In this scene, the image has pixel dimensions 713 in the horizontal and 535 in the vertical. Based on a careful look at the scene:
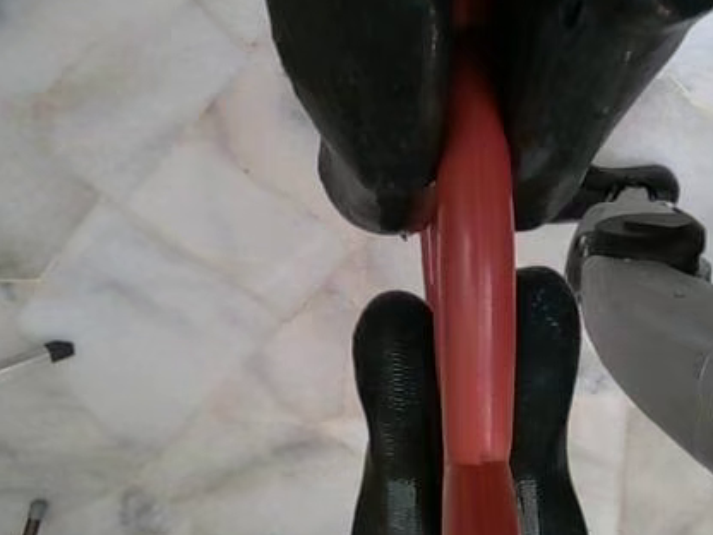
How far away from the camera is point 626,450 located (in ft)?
3.05

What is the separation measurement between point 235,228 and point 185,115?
14.8 cm

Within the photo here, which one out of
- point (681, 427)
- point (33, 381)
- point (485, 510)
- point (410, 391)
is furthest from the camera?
point (33, 381)

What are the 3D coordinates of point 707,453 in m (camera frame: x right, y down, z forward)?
(0.148, 0.078, 0.276)

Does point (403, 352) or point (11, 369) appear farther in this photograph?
point (11, 369)

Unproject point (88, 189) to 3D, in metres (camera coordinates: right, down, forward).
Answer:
(-0.336, -0.098, 0.879)

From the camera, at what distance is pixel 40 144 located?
86.4 cm

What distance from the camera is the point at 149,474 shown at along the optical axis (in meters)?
1.05

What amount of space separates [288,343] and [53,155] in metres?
0.38

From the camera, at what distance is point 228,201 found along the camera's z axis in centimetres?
86.0

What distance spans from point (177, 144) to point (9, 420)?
1.717 feet

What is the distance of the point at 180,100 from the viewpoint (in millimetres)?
817

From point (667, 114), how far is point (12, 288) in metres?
0.86

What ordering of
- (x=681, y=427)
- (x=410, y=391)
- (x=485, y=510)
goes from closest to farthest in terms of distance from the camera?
(x=485, y=510) < (x=410, y=391) < (x=681, y=427)

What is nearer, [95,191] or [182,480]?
[95,191]

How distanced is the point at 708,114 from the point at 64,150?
0.76m

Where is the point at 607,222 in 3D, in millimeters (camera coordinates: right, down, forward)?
(185, -34, 495)

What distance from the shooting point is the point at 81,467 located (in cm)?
105.8

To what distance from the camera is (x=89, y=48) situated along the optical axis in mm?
809

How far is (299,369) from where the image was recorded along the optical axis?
94.5cm

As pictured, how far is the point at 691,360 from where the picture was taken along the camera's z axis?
28.5cm

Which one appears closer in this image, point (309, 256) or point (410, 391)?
point (410, 391)

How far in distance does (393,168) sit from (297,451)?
977mm
